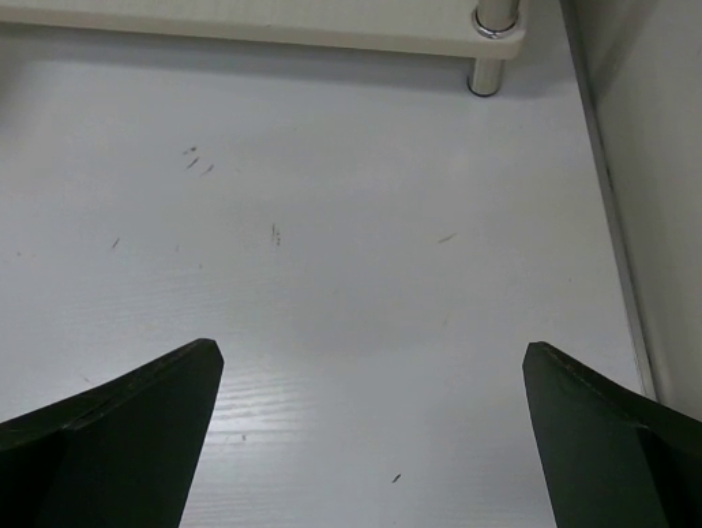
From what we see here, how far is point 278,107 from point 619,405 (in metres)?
0.371

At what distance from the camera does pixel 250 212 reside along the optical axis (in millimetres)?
394

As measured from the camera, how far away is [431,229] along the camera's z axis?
0.374m

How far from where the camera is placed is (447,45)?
341 millimetres

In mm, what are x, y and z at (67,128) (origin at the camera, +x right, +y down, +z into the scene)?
(-220, -105, 434)

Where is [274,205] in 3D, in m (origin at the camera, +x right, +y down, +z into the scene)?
(-0.055, -0.042, 0.394)

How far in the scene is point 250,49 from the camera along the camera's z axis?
43.6 cm

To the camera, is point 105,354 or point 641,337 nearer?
point 641,337

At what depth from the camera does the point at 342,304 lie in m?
0.366

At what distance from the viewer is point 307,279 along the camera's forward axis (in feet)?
1.229

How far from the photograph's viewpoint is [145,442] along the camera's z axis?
0.108 m

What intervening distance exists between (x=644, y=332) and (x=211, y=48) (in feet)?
1.280

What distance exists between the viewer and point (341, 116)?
0.408 meters

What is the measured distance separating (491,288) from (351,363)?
0.107m

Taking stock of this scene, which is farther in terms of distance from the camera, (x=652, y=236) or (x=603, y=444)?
(x=652, y=236)

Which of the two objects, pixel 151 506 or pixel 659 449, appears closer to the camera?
pixel 659 449

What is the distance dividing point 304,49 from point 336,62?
2.8cm

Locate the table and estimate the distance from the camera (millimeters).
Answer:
[352,233], 380 millimeters
